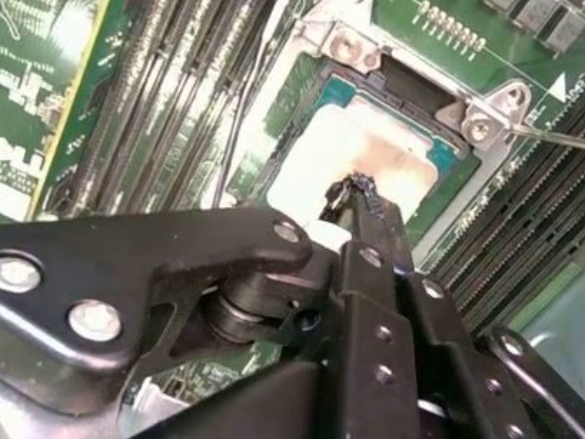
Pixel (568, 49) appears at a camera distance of 6.3 inches.
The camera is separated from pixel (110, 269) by 3.3 inches.
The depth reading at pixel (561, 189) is 7.1 inches.
